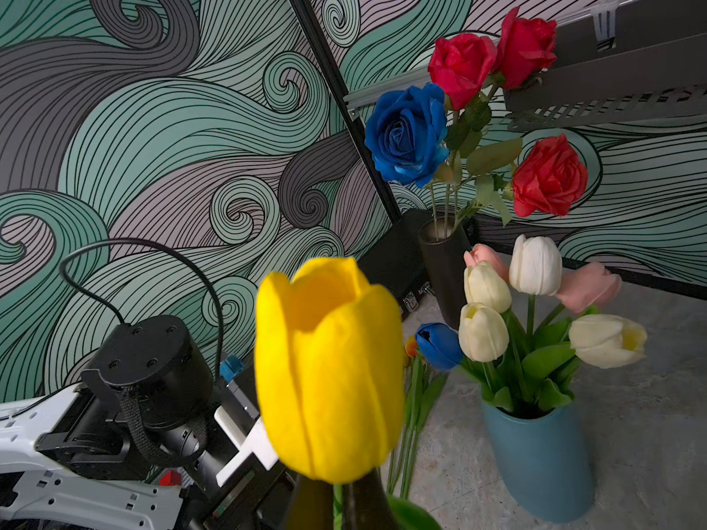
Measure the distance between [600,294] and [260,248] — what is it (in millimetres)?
630

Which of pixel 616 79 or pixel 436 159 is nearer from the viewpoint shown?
pixel 436 159

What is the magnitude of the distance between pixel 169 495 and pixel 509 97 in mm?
655

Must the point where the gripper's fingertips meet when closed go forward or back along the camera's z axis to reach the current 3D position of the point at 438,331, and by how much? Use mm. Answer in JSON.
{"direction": "forward", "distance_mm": 152}

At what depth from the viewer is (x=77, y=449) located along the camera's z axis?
219 mm

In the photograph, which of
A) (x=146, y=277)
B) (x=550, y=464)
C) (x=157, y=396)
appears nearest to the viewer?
(x=157, y=396)

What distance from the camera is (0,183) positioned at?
16.81 inches

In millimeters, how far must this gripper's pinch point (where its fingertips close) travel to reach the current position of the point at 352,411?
39

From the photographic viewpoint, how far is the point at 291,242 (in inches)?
29.88

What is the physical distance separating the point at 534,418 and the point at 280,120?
0.68 metres

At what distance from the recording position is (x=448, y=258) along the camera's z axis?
1.674 ft

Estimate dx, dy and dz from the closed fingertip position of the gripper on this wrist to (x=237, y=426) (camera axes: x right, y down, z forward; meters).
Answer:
(-0.077, 0.057, 0.111)

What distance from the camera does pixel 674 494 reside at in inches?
14.01

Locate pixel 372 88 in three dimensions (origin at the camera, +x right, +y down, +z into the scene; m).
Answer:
(0.041, -0.370, 0.669)

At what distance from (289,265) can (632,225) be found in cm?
67.7

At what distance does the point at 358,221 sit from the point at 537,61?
0.60 meters

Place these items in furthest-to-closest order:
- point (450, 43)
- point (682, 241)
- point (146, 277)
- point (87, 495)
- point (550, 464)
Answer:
point (146, 277) → point (682, 241) → point (87, 495) → point (550, 464) → point (450, 43)

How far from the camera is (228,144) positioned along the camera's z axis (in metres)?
0.62

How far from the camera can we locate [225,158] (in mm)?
617

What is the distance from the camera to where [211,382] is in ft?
0.77

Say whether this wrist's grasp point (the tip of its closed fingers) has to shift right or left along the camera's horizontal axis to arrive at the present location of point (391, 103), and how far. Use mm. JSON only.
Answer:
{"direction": "right", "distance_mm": 34}

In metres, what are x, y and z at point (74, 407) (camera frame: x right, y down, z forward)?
(-0.235, 0.112, 0.236)

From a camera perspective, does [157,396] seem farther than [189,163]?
No

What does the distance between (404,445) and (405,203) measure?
0.60 meters

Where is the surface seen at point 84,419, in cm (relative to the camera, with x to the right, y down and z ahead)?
(-21.6, 11.5, 22.6)

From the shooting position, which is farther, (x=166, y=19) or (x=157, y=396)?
(x=166, y=19)

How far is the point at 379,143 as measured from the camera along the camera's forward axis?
232mm
